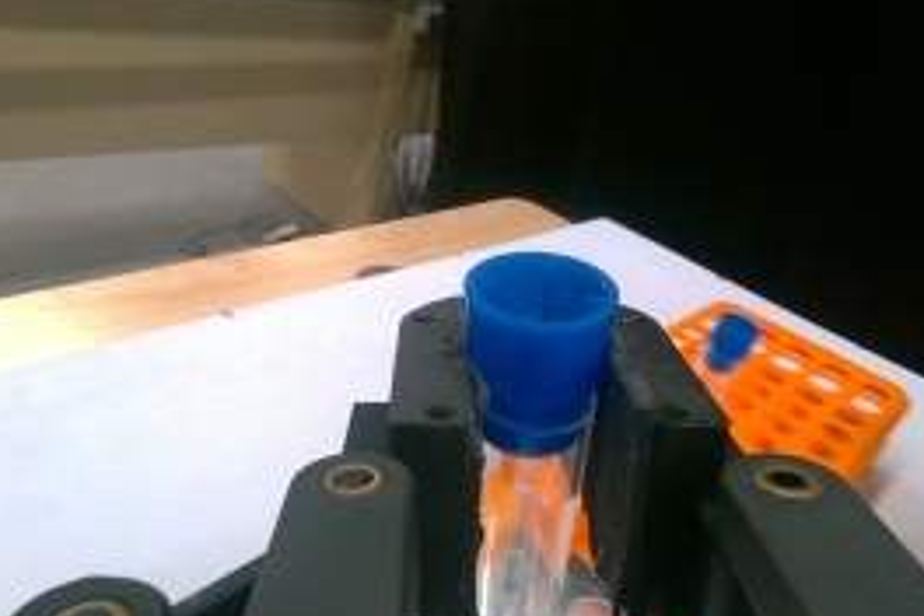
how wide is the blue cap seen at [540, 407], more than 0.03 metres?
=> no
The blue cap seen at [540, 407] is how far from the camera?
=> about 3.8 inches
